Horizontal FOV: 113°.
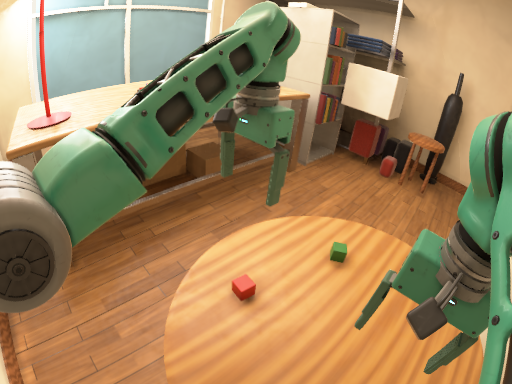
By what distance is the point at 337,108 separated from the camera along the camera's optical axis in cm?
257.0

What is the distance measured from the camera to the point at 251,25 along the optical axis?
264mm

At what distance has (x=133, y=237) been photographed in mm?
1532

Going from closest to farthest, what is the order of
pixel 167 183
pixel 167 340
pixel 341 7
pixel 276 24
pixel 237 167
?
pixel 276 24
pixel 167 340
pixel 237 167
pixel 167 183
pixel 341 7

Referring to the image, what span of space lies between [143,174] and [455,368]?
30.40 inches

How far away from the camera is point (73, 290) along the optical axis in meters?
1.104

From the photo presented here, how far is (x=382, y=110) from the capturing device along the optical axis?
2.253m

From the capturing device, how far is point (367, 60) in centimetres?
302.4

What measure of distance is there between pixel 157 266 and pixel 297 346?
1.096 meters

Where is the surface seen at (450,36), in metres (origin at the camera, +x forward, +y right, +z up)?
(2.107, 2.330, 1.863)

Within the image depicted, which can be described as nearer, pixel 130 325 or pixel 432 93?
pixel 130 325

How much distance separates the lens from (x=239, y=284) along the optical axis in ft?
1.905

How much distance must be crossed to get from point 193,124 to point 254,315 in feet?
1.544

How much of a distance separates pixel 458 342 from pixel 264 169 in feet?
7.778

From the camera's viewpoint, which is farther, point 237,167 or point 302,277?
point 237,167

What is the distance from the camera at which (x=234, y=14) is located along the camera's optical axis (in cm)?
320.5

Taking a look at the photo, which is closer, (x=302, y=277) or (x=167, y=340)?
(x=167, y=340)

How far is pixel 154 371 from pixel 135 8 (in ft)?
10.875

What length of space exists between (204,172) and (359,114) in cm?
248.1

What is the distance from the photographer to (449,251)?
0.563ft

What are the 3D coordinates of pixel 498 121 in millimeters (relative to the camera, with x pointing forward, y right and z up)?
(125, 175, 51)

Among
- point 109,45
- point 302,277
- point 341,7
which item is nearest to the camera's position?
point 302,277

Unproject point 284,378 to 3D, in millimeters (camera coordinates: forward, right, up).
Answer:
(424, 57, -371)
